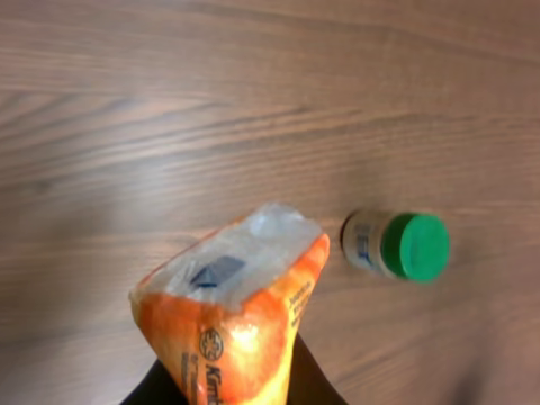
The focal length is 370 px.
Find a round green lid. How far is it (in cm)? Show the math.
Pixel: (416, 240)
Edges: (410, 279), (420, 214)
Apparent span = sqrt((420 - 410)**2 + (279 - 214)**2) = 66 px
Actual span ~ 6.1 cm
Depth = focal length * actual span / apparent span = 370 * 6.1 / 66 = 34.2 cm
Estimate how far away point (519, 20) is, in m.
0.524
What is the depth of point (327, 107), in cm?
39.8
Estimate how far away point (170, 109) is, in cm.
33.1
